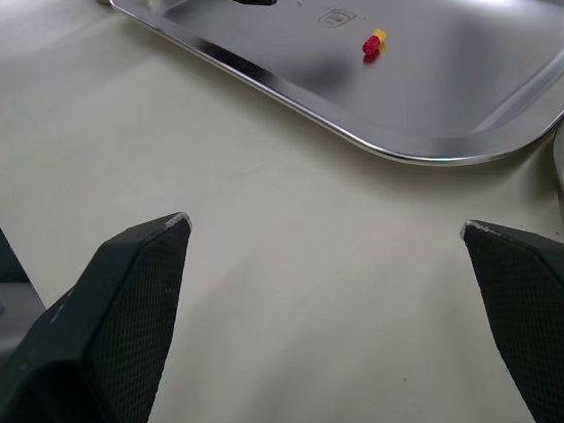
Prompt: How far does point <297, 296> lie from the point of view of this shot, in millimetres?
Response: 138 mm, roughly.

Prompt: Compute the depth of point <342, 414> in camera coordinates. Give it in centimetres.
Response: About 11.3 cm.

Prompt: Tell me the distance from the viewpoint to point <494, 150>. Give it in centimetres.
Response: The depth is 13.0 cm.

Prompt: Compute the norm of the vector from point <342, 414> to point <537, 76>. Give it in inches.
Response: ~7.1 in

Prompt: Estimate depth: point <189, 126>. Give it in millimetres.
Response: Approximately 212 mm.

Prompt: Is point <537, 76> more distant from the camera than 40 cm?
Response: no

